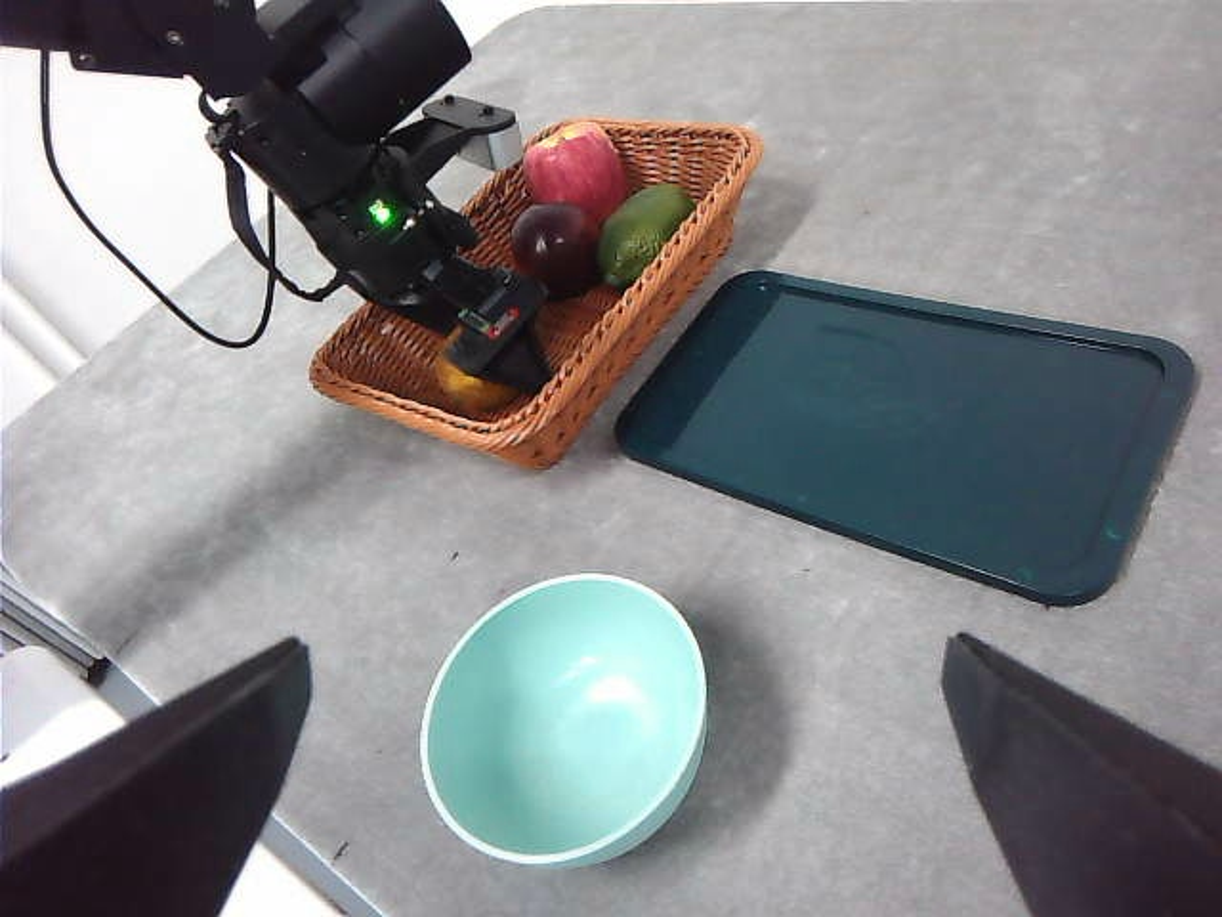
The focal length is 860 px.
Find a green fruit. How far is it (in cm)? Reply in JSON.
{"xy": [652, 214], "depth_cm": 53.9}
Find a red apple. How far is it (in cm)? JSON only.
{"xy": [575, 167], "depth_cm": 58.1}
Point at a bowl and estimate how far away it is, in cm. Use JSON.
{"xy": [562, 734], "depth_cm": 38.4}
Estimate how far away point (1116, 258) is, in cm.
48.5
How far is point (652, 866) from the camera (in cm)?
34.8
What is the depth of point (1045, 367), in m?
0.445
